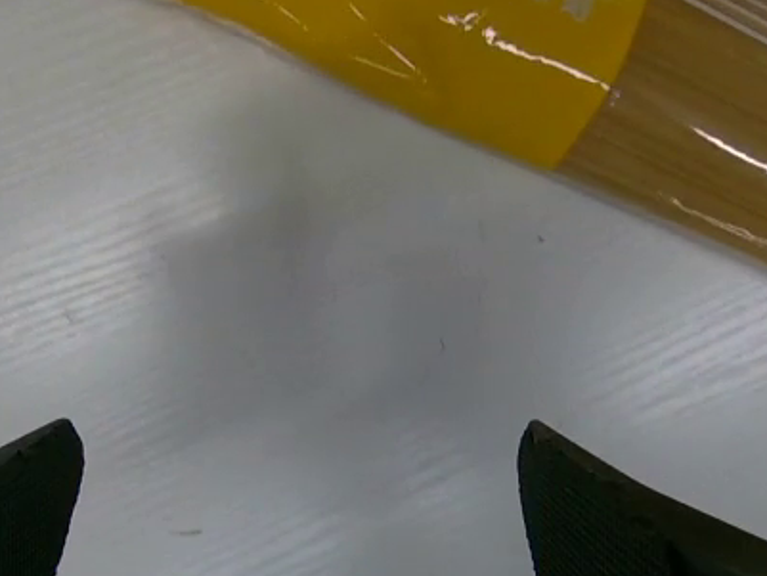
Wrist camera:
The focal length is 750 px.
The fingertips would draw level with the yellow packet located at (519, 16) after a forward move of 13 centimetres.
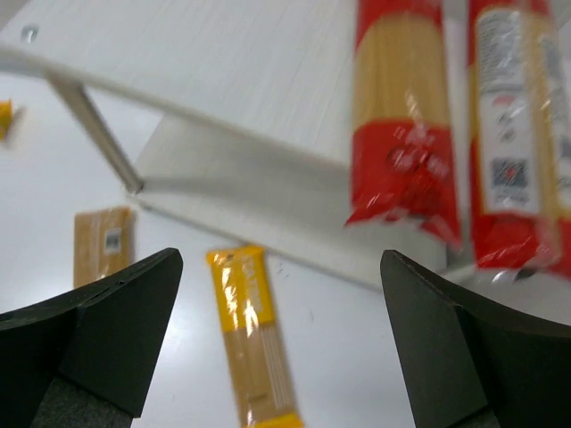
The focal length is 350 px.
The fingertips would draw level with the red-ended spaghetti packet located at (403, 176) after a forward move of 8 centimetres.
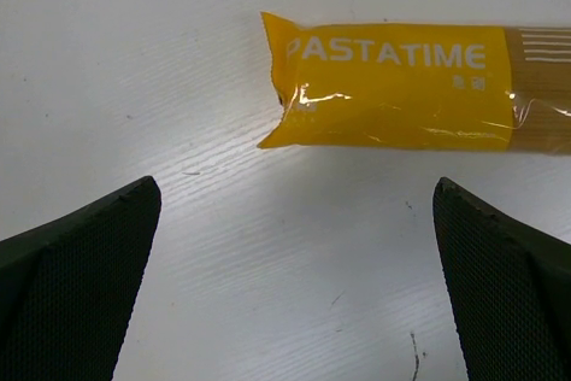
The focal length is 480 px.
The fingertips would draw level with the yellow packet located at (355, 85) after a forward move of 12 centimetres.
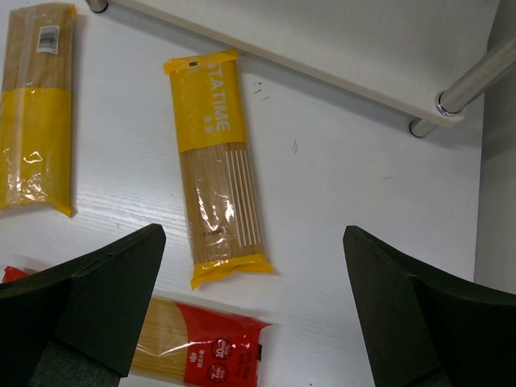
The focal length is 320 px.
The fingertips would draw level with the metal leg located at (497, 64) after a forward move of 17 centimetres.
